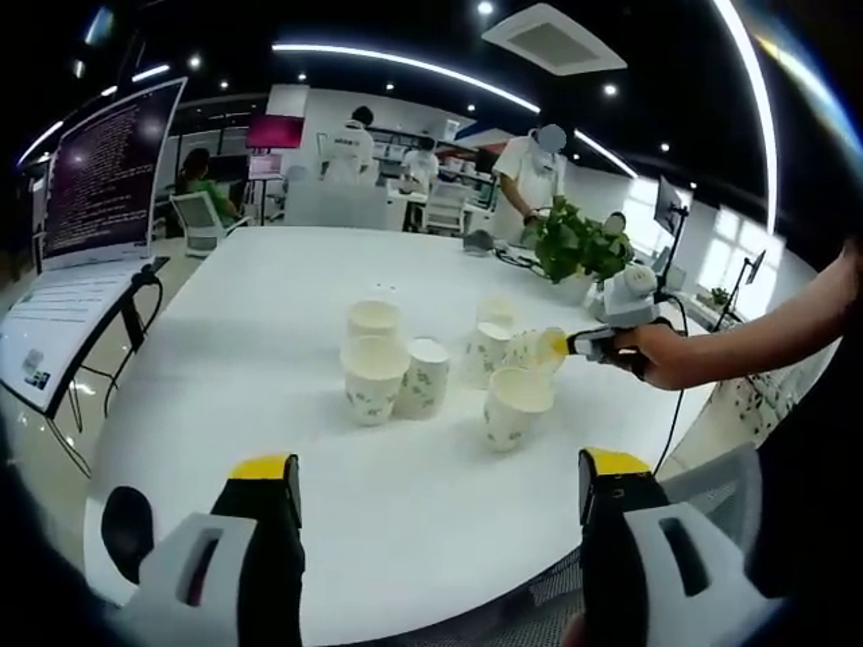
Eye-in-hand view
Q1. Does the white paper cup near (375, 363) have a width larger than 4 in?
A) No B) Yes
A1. A)

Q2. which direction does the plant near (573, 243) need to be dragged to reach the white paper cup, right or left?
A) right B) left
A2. B)

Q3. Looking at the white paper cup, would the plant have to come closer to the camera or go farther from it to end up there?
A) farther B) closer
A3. B)

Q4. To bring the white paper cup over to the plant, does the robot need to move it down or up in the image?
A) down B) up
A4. B)

